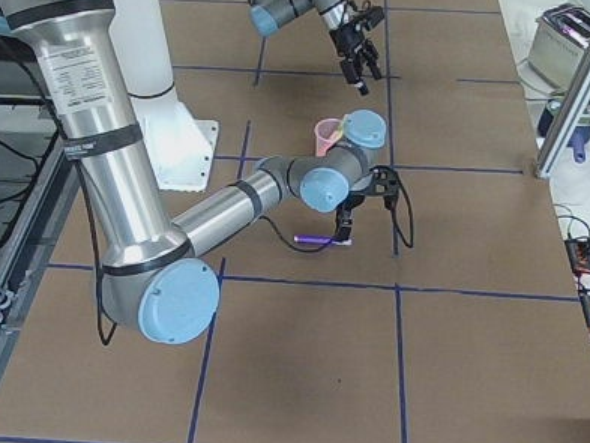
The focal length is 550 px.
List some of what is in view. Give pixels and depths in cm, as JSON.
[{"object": "silver toaster", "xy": [562, 35], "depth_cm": 174.5}]
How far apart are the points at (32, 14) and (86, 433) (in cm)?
73.5
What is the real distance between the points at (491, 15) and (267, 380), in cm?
157.6
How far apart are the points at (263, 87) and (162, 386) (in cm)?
99.8
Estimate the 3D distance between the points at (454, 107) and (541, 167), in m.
0.34
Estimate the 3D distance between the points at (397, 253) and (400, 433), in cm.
44.1
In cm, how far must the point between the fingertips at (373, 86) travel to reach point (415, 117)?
20.4
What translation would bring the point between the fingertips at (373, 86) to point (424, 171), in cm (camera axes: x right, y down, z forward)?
13.7, 21.7, 2.1
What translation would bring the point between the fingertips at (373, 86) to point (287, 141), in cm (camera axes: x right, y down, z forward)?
-22.3, 12.0, 8.4
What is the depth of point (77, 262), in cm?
127.4
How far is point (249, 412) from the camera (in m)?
1.07
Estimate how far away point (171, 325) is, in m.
0.71
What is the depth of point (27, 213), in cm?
235.5
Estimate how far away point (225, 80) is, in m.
1.69
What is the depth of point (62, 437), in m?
1.04
